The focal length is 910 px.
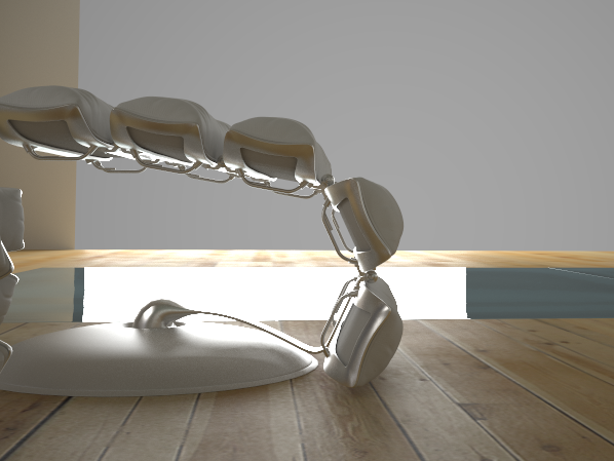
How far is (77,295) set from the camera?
2939 millimetres

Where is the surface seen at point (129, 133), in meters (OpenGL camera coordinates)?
(-0.25, 0.14, -1.30)

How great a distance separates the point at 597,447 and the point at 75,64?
671 centimetres

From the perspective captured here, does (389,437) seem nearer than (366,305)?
Yes

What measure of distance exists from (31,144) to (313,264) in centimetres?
365

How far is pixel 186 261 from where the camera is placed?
17.4 feet

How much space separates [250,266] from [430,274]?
109cm

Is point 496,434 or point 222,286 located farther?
point 222,286

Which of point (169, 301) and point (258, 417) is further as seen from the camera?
point (169, 301)

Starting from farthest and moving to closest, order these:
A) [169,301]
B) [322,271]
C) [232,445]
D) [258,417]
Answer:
[322,271]
[169,301]
[258,417]
[232,445]

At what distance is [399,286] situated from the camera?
3298 millimetres

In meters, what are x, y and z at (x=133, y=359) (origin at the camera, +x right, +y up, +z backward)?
(-0.25, -0.18, -1.34)

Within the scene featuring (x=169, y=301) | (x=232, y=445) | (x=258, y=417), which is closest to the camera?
(x=232, y=445)

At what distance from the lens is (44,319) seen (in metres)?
2.23

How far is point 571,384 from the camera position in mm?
1334

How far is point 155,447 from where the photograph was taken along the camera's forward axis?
994mm

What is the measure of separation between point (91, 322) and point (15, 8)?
18.3ft

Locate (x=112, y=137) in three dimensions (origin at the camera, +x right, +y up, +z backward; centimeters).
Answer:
(-27, 13, -131)

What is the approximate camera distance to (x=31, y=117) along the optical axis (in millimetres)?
1275

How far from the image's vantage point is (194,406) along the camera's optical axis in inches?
47.5

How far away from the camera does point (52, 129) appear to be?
1306mm

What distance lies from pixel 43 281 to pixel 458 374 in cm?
245

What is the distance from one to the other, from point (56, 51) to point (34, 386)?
6.24m
